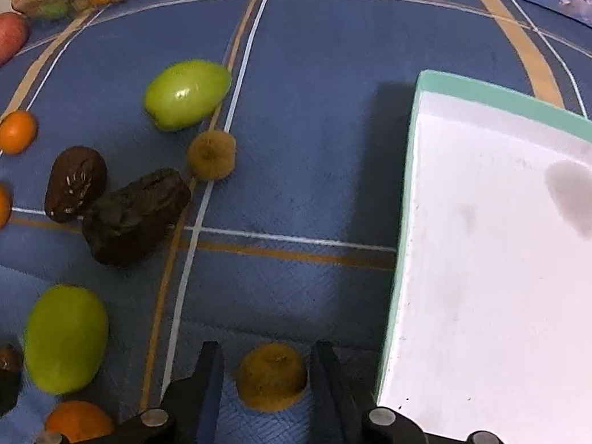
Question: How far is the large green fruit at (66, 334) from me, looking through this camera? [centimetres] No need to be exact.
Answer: 12 centimetres

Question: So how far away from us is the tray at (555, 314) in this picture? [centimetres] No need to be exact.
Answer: 12 centimetres

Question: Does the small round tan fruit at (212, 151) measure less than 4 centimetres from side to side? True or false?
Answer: true

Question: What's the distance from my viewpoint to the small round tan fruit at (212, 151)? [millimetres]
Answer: 157 millimetres

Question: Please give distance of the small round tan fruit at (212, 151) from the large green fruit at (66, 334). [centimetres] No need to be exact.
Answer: 10 centimetres

